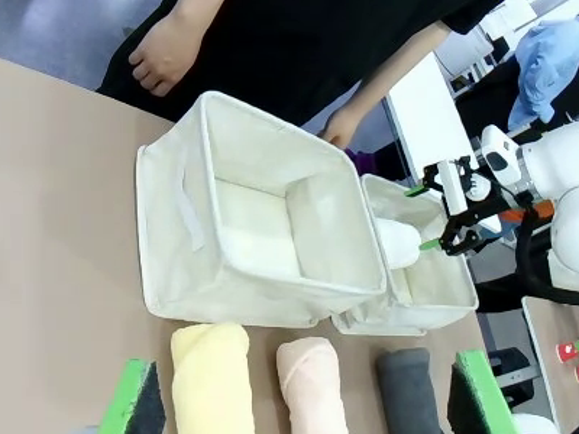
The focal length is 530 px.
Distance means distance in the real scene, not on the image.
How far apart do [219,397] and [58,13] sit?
5.718 ft

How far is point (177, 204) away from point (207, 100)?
0.119 meters

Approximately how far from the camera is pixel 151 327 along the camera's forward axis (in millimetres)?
536

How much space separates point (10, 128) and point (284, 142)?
338mm

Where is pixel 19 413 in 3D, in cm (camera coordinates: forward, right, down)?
(39.1, -23.4, 16.8)

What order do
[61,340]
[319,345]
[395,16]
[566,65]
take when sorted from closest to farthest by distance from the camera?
[61,340], [319,345], [395,16], [566,65]

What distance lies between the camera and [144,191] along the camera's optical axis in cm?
59.5

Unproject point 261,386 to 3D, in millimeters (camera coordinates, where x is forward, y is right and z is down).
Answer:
(612, -35, 205)

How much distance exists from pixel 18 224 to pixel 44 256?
0.134 feet

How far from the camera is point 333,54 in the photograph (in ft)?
2.503

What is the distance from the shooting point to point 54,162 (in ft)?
1.739

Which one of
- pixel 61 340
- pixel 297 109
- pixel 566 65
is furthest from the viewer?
pixel 566 65

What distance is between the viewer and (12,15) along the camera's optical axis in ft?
5.126

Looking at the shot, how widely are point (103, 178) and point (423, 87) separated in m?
1.348

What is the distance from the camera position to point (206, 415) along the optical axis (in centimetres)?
47.6

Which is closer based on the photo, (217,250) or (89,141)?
(217,250)

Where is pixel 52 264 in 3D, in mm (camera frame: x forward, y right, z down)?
(480, -233, 46)

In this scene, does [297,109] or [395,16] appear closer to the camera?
[395,16]

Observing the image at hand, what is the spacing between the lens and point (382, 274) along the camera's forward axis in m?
0.669

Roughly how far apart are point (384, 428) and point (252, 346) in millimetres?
276

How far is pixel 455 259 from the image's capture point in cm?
93.7

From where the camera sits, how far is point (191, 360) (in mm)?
504

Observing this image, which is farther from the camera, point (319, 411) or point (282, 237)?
point (282, 237)
